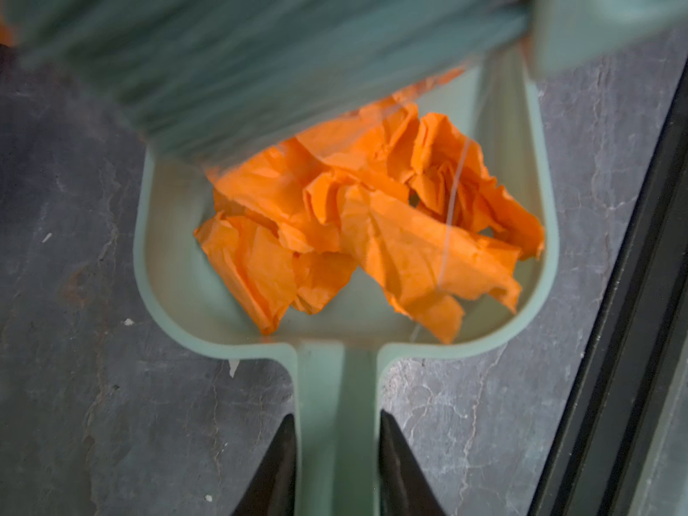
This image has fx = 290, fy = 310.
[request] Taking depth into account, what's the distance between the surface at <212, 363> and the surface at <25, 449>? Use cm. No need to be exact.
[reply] 9 cm.
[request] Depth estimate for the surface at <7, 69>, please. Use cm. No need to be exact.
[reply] 14 cm.
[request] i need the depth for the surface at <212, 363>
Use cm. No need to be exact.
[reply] 15 cm.
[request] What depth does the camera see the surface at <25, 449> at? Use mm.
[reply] 134 mm.
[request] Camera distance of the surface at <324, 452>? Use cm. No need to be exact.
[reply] 8 cm.
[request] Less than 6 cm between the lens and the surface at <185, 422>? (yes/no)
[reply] No.
